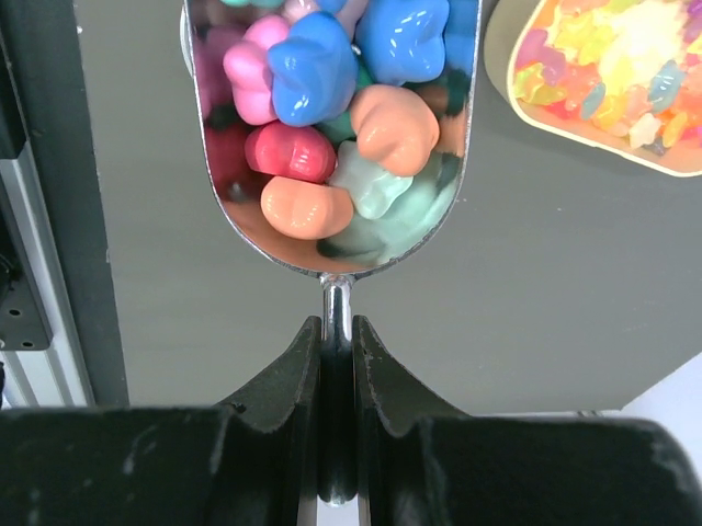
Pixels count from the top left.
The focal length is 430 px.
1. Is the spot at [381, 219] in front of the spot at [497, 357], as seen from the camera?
yes
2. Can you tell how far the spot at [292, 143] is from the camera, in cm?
10.3 centimetres
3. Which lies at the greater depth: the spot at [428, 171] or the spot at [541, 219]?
the spot at [541, 219]
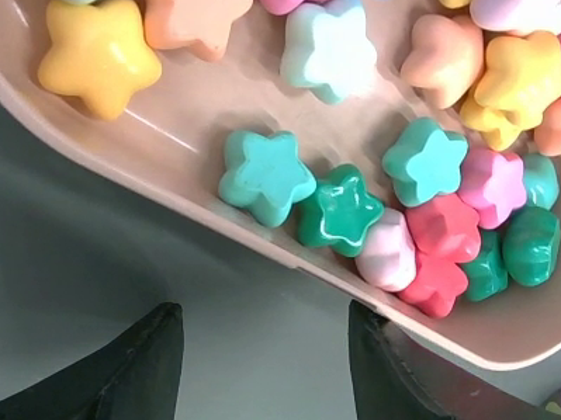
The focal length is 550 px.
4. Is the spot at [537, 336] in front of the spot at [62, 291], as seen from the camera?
no
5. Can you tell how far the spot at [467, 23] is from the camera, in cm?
14.5 centimetres
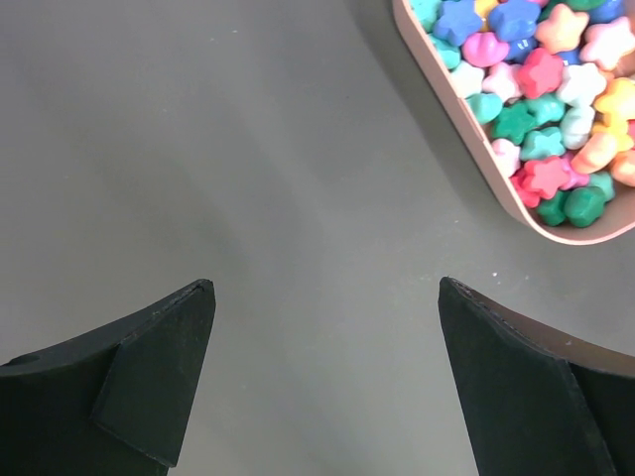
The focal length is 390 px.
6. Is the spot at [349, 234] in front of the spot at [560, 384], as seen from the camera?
no
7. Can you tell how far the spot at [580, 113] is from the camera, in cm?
20.6 centimetres
